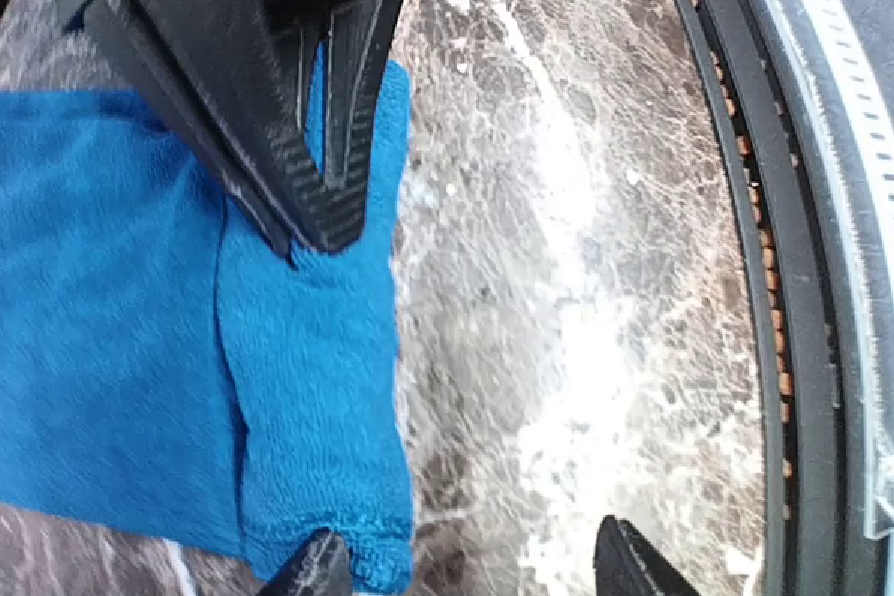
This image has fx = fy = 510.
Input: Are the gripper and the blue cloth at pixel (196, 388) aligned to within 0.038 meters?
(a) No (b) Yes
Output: a
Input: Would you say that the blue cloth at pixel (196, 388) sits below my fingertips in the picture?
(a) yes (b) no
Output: b
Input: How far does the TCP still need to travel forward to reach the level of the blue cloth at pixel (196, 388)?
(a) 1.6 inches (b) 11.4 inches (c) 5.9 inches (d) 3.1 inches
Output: a
